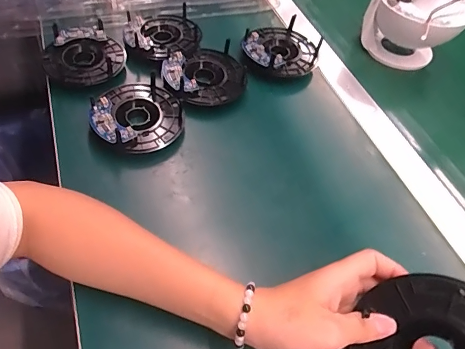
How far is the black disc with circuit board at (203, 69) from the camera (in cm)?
46.9
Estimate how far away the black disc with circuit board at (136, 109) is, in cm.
42.8
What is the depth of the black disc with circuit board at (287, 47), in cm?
51.5
